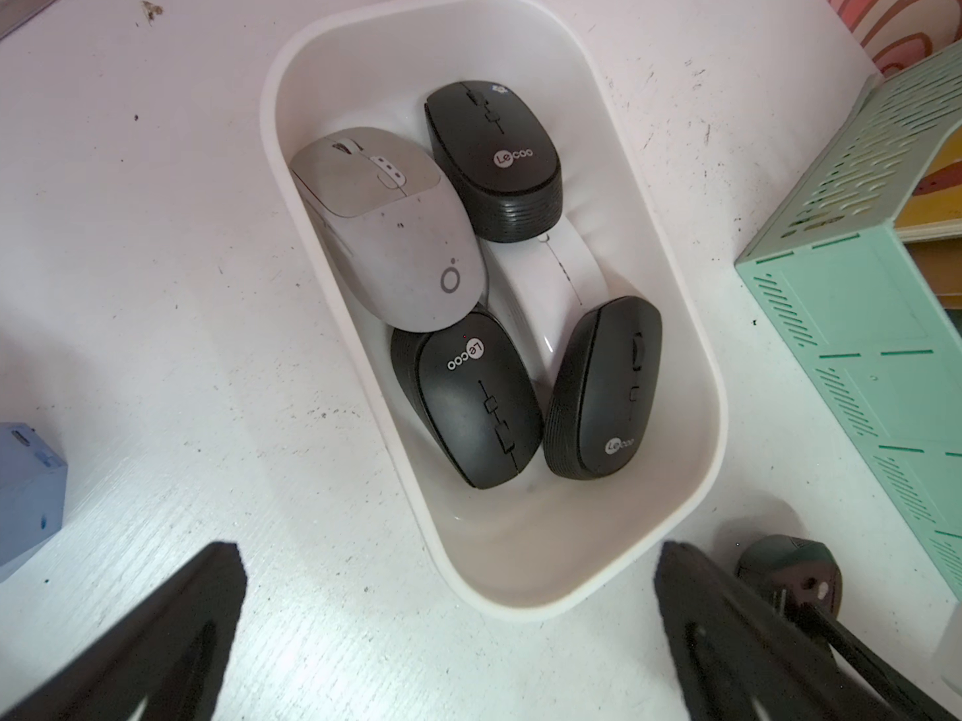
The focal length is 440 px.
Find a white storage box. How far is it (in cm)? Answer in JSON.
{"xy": [464, 35], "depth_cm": 22.4}
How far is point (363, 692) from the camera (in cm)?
21.3
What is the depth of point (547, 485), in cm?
25.2
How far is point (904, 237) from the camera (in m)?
0.280
